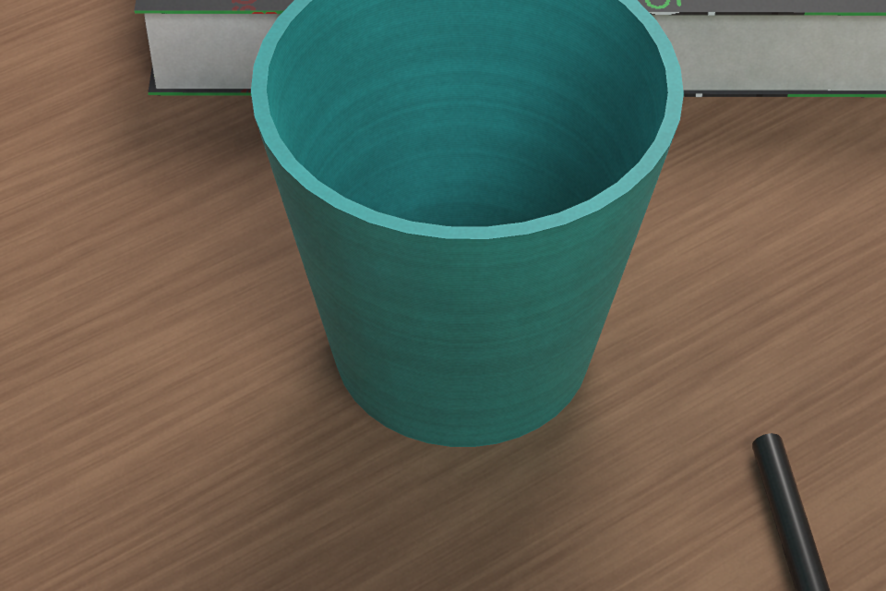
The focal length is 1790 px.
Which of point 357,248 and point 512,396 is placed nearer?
point 357,248

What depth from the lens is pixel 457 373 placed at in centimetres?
36.2

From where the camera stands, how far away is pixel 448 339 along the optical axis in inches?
13.81

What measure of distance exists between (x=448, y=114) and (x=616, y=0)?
0.053 metres

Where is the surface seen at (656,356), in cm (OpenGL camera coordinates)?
(4.9, -1.4, -40.7)

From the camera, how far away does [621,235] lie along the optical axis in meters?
0.344

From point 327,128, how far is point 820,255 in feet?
0.415

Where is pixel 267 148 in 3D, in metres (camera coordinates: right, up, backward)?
(-0.033, 0.028, -0.337)

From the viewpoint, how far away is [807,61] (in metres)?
0.455

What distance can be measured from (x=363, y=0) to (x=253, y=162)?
85 mm

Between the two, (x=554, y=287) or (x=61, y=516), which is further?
(x=61, y=516)

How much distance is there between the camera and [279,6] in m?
0.441

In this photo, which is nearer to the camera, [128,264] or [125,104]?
[128,264]

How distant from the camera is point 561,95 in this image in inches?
15.24

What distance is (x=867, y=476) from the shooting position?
386 millimetres

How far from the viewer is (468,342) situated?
1.154 feet

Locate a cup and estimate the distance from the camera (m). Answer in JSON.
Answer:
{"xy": [465, 157], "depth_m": 0.407}

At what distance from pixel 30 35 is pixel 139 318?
0.105m
